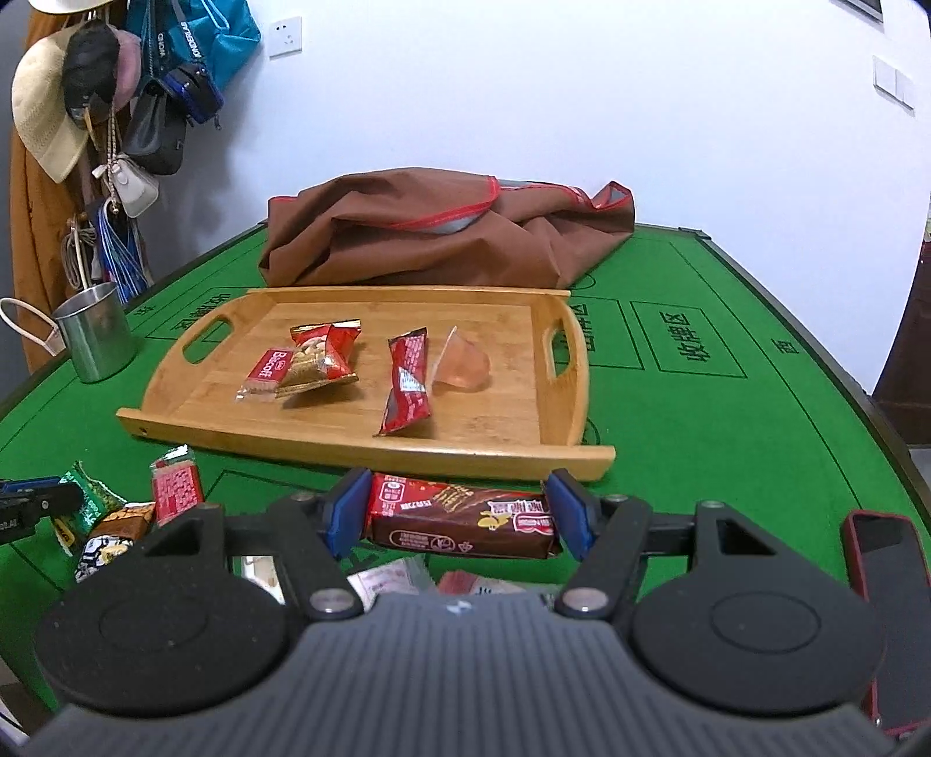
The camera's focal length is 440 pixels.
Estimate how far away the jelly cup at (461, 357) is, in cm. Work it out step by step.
Real size: about 3.9 cm
Edge pixels: (459, 389), (463, 337)
Size in the image = sqrt((463 - 459)^2 + (389 - 337)^2) = 52 px
Depth = focal length * real size / size in the image = 440 * 3.9 / 52 = 33.0 cm
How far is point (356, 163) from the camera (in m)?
0.859
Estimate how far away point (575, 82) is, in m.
0.698
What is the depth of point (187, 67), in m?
0.568
